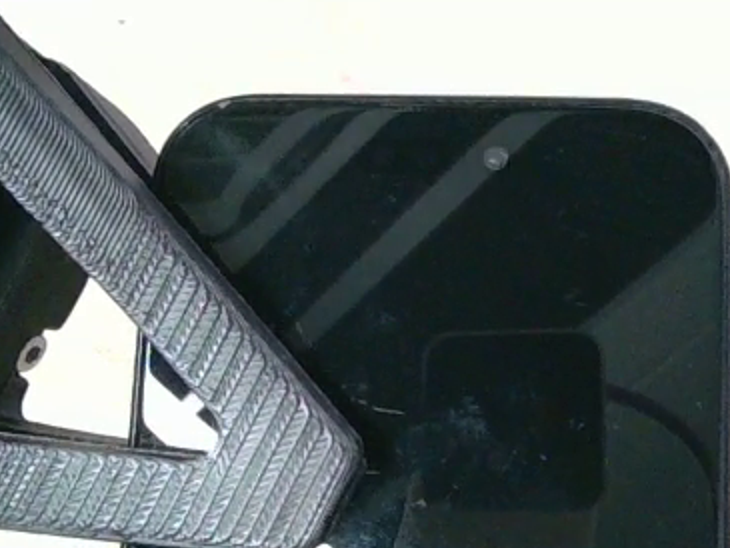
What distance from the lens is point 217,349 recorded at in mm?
86

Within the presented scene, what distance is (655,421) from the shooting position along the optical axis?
0.086m

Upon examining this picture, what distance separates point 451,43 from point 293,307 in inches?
13.63

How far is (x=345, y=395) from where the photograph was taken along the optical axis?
92 millimetres

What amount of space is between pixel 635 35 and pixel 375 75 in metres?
0.133

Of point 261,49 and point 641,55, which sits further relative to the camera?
point 261,49

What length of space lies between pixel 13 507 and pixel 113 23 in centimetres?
43.2

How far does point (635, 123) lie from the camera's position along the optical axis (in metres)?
0.092

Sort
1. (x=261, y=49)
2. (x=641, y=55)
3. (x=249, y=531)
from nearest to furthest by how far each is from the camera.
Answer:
(x=249, y=531) < (x=641, y=55) < (x=261, y=49)

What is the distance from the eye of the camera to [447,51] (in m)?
0.410

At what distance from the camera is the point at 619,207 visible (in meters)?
0.090

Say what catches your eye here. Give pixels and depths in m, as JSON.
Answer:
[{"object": "black phone", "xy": [533, 299], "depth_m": 0.090}]

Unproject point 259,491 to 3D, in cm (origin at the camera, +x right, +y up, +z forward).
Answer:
(-1.1, -2.3, 8.3)

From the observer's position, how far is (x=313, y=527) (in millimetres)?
83

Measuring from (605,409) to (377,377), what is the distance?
0.026m

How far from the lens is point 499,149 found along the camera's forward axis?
9.3cm

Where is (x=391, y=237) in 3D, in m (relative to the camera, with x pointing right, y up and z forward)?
(0.003, 0.004, 0.093)

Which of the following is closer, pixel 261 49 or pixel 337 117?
pixel 337 117
